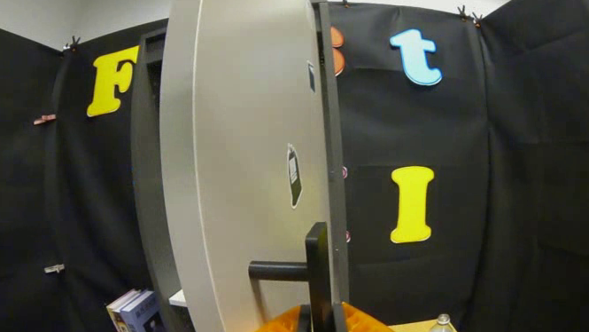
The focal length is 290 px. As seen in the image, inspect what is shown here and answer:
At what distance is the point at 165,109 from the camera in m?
0.106

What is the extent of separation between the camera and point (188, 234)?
103 mm

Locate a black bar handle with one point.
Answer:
(318, 296)

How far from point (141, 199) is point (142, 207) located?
0.016 m

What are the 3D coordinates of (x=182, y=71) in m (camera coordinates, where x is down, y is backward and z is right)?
(-0.045, -0.106, -0.047)

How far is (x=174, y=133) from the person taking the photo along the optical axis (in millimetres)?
105

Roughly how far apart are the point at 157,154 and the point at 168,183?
46.0cm

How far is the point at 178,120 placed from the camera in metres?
0.106

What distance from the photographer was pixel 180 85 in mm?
106

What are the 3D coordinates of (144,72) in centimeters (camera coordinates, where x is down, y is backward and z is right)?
(-20.5, -46.5, -29.0)

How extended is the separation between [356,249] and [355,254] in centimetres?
1.8

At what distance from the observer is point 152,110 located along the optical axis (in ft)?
1.625

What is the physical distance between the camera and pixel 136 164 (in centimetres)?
45.4

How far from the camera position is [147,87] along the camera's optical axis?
47.7cm
